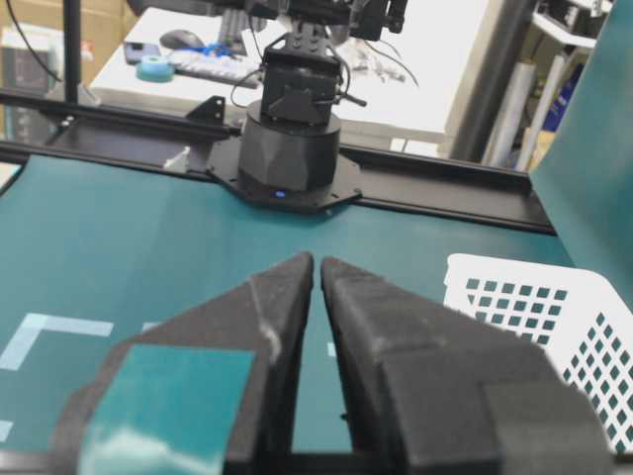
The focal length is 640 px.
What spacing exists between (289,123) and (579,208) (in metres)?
0.390

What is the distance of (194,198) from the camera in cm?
78.2

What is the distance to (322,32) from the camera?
29.46 inches

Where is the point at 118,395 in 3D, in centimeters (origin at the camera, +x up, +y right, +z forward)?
(-1.8, -2.4, 7.9)

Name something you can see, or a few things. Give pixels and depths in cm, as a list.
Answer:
- basket (544, 318): 55.1 cm

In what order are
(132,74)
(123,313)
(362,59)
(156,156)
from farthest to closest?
(362,59)
(132,74)
(156,156)
(123,313)

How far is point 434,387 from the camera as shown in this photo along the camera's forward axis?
0.080 meters

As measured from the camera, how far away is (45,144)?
2.744ft

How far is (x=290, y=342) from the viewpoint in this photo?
11.1 cm

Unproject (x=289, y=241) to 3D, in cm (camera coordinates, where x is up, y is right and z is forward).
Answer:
(0.6, -2.6, 73.4)

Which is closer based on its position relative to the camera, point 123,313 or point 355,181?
point 123,313

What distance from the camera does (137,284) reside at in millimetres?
619

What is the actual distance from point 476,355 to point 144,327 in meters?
0.516

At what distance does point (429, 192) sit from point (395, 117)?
556mm

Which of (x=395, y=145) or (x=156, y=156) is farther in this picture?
(x=395, y=145)

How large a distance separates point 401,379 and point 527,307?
0.495 meters

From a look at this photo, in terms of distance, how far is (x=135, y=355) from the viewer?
0.085m

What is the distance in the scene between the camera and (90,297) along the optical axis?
590mm
